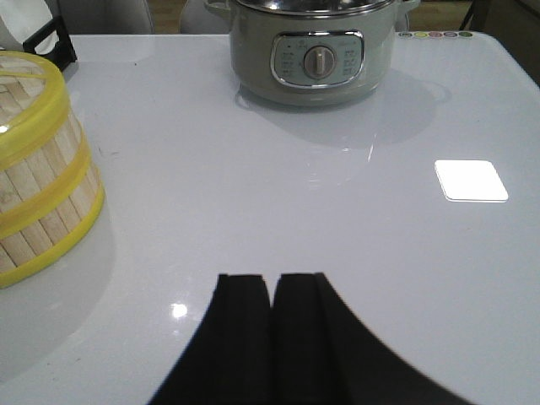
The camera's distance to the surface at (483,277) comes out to 38.4 centimeters.
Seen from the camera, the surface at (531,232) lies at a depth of 42.3 centimeters.
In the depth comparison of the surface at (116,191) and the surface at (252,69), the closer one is the surface at (116,191).
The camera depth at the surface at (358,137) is 55.2 centimeters.
